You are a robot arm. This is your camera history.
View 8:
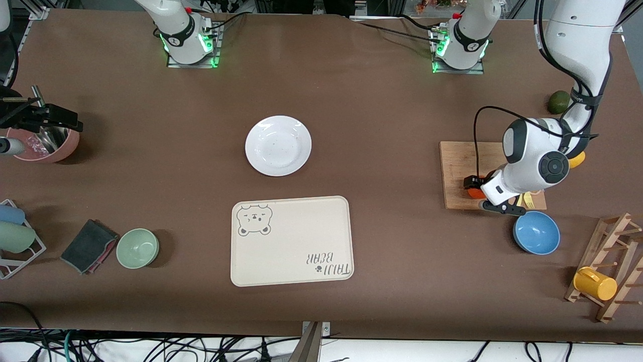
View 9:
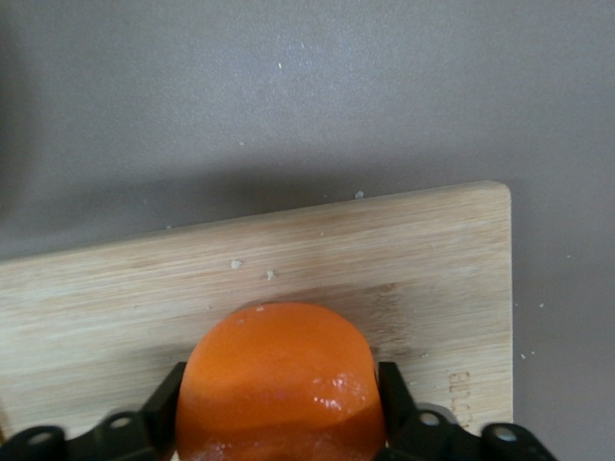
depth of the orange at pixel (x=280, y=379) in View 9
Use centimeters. 11.5 cm.
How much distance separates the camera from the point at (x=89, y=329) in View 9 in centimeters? 15.3 cm.
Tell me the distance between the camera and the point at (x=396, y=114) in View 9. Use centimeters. 15.2 cm.
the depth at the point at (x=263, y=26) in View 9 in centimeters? 14.2 cm.
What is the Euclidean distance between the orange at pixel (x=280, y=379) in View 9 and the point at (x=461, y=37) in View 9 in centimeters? 14.5 cm.
